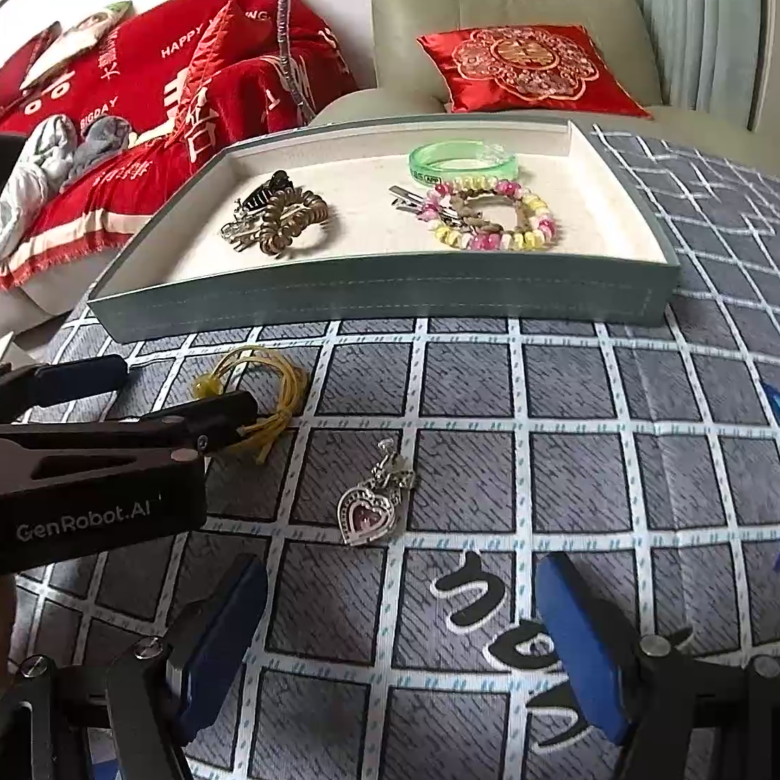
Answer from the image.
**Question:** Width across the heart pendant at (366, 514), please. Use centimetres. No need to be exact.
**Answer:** 2 centimetres

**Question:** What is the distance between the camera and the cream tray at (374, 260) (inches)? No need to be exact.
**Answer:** 6 inches

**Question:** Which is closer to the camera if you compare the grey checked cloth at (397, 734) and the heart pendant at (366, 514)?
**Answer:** the grey checked cloth

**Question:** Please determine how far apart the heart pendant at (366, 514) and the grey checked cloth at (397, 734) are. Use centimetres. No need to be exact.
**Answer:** 7 centimetres

